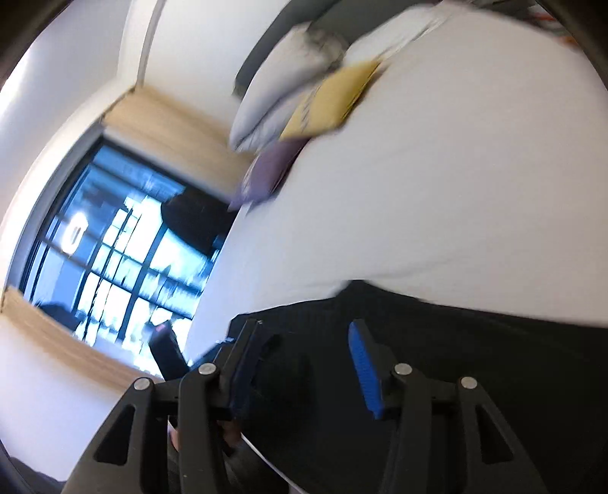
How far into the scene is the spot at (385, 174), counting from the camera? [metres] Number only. 0.383
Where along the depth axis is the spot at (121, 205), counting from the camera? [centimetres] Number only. 201.4
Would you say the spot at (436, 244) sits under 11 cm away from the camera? no
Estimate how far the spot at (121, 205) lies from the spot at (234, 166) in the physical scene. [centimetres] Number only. 143.7
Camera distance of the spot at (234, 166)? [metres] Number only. 2.026
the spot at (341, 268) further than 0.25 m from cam yes
